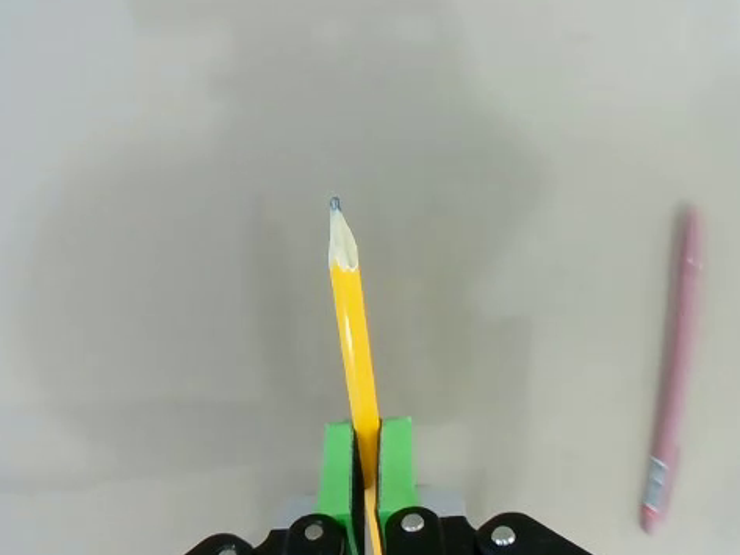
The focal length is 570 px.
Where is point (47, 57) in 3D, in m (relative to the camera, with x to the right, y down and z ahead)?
(-0.084, -0.059, 0.125)

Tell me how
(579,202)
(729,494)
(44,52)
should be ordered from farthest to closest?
(729,494), (579,202), (44,52)

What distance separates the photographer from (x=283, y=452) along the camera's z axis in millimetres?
174

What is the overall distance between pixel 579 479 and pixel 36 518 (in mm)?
206

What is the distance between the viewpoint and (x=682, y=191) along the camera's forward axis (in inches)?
6.26

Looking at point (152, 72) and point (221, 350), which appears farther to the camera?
point (221, 350)

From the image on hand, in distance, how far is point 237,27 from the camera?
0.130 metres

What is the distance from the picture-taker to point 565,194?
0.155 m

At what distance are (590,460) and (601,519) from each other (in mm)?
37

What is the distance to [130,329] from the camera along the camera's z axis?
154 mm

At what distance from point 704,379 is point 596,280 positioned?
7.1 centimetres

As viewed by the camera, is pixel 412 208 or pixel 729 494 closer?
pixel 412 208

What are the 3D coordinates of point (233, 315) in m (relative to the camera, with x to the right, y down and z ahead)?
(-0.038, 0.010, 0.156)

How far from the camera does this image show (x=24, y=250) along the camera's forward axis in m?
0.142

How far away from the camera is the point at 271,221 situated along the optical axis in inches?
5.85

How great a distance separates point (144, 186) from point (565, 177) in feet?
0.379

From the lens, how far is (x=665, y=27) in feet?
0.459

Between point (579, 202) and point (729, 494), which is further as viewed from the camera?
point (729, 494)

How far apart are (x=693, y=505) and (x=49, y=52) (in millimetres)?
295

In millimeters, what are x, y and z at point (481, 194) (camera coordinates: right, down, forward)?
(30, -23, 152)

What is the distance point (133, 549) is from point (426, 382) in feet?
0.416

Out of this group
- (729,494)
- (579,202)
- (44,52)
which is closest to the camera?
(44,52)

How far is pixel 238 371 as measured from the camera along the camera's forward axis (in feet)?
0.533
